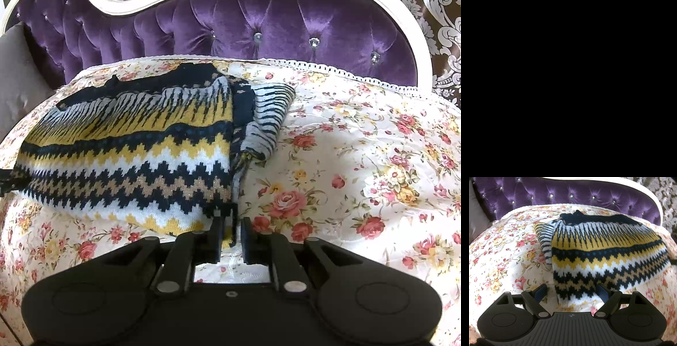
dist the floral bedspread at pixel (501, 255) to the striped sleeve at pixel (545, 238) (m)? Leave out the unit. 0.117
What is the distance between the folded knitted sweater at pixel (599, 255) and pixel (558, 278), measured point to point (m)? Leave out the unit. 0.086
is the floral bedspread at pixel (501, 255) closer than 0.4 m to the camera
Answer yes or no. Yes
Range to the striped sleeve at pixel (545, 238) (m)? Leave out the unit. 0.182
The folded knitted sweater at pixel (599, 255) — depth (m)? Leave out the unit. 0.175
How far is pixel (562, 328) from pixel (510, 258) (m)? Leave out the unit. 0.188
